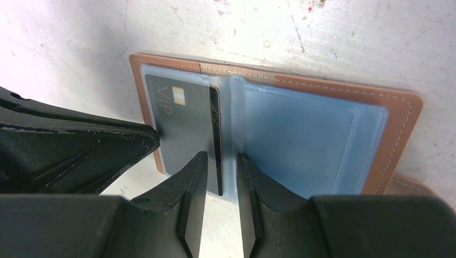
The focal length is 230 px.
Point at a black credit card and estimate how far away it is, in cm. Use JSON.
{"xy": [184, 101], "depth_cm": 14.4}
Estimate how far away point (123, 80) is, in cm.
17.7
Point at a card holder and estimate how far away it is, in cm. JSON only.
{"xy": [307, 135], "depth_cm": 11.4}
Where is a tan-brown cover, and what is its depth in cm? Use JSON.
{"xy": [403, 102], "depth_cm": 9.1}
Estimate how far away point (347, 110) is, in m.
0.100
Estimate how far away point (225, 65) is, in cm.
12.4
